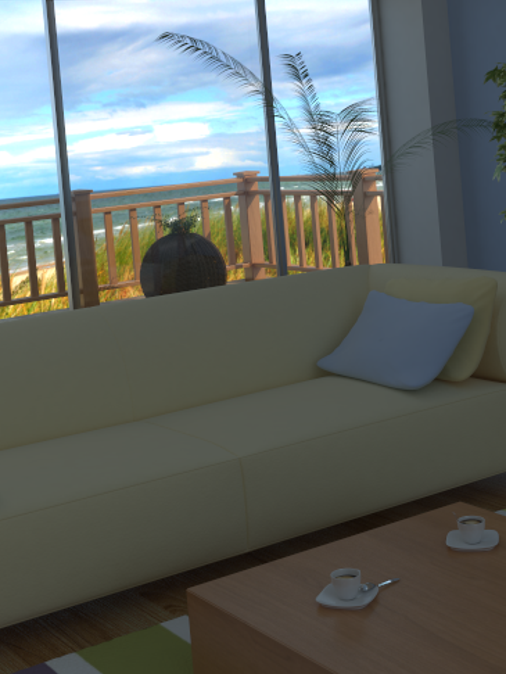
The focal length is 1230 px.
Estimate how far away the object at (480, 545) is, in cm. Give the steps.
Endpoints: (445, 541), (499, 540)
True span ≈ 12.4 cm
Apparent span = √((499 − 445)² + (541 − 540)²) = 54 px
Depth = focal length × true span ÷ apparent span = 1230 × 12.4 ÷ 54 = 282.4 cm
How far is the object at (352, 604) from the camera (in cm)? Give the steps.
Endpoints: (315, 598), (376, 596)
True span ≈ 12.8 cm
Apparent span = √((376 − 315)² + (598 − 596)²) = 61 px
Depth = focal length × true span ÷ apparent span = 1230 × 12.8 ÷ 61 = 258.1 cm
